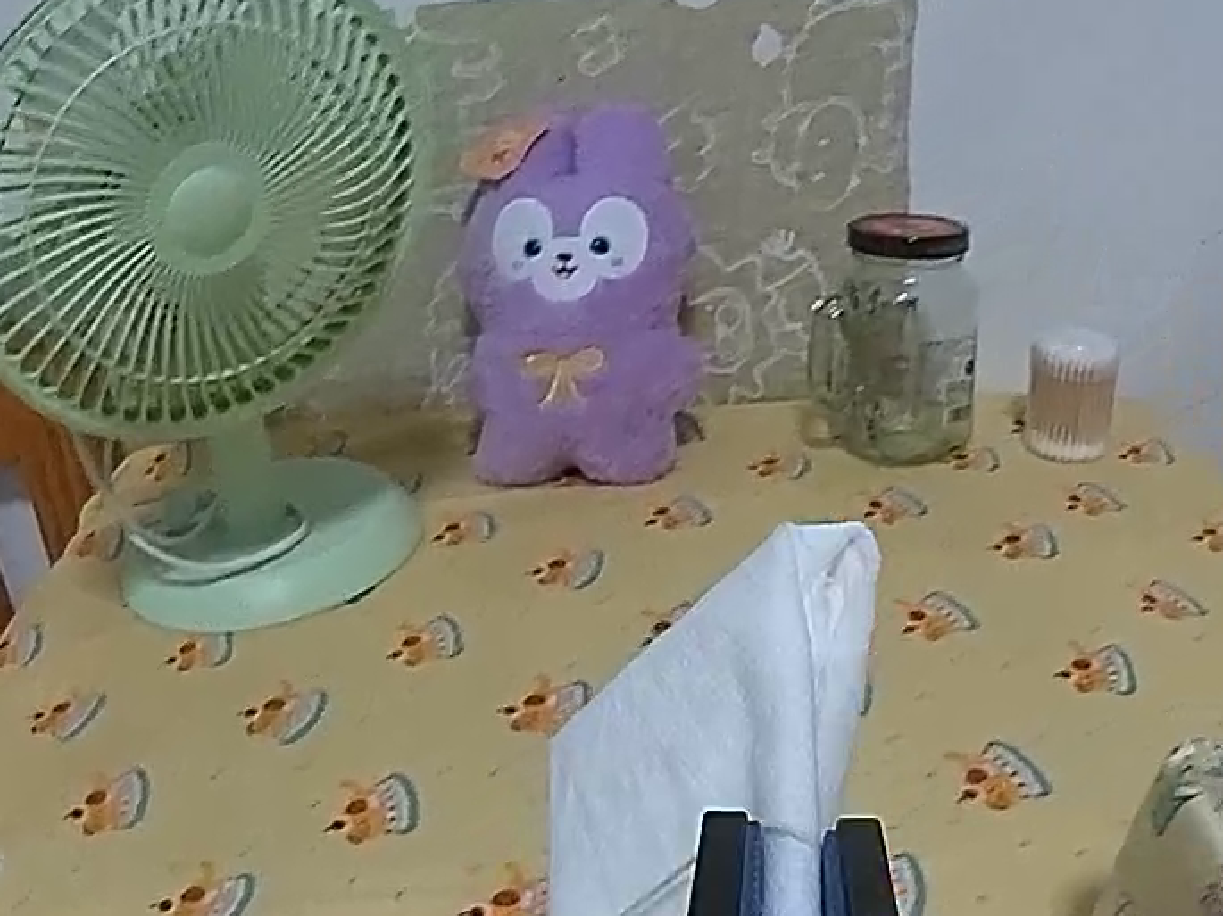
### If the green desk fan were slid straight up to the top edge of the photo, would it still be in the left half?
a. yes b. no
a

### After the wrist spins the camera 180 degrees about its viewing axis, where does the green desk fan appear, right or left?
a. right b. left
a

